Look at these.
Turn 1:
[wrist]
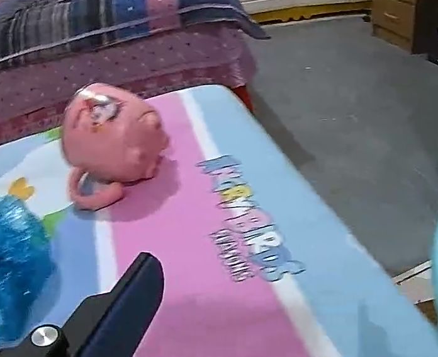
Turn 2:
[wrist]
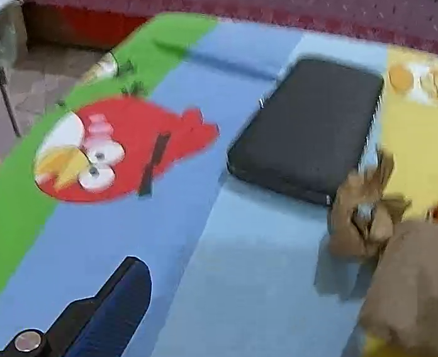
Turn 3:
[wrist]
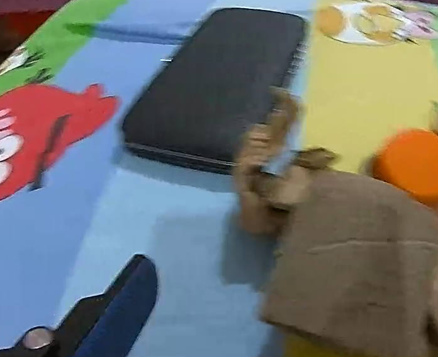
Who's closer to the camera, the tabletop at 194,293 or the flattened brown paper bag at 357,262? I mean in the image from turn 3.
the flattened brown paper bag

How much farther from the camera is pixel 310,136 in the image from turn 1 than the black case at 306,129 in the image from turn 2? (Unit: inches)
40.2 inches

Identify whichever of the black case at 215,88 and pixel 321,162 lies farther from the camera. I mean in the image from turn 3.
the black case at 215,88

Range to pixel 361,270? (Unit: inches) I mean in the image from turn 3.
~4.0 inches

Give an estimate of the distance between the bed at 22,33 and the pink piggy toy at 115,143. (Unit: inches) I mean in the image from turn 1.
~34.8 inches

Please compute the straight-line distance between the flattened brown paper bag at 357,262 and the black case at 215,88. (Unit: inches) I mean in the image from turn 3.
~5.6 inches

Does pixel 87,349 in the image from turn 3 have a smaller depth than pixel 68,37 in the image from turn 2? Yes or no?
yes

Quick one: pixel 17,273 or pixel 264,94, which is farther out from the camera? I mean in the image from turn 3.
pixel 264,94

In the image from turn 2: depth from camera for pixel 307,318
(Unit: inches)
~6.9 inches

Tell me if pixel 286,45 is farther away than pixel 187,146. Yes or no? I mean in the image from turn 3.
yes

